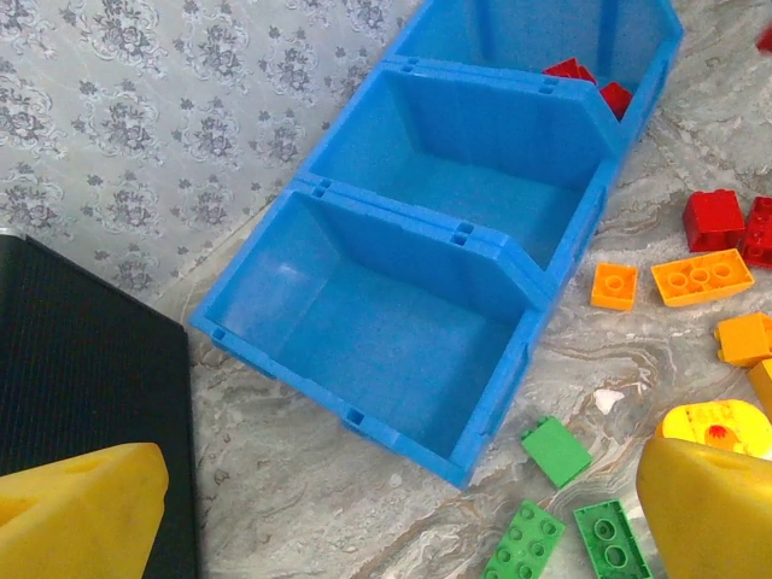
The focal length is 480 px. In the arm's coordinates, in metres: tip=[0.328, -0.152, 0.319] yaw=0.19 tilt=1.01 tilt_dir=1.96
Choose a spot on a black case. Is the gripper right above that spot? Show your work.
Black case: pixel (85, 363)
Going straight down, the gripper lands at: (522, 541)
Error right in the image ≈ -0.297 m
Error up in the image ≈ 0.115 m
Image right, in the arm's axes = (cos(yaw), sin(yaw)) = (cos(0.19), sin(0.19)) = (0.982, 0.189)
Image up, in the arm's axes = (-sin(yaw), cos(yaw)) = (-0.189, 0.982)
Move = error right · image right + error up · image up = -0.297 · (0.982, 0.189) + 0.115 · (-0.189, 0.982) = (-0.313, 0.057) m
Goal = tip + move = (0.328, -0.152) + (-0.313, 0.057) = (0.015, -0.095) m
Distance to move = √((-0.313)² + 0.057²) = 0.318 m
Lined up (within 0.02 m)? 0.318 ≥ 0.02, so no
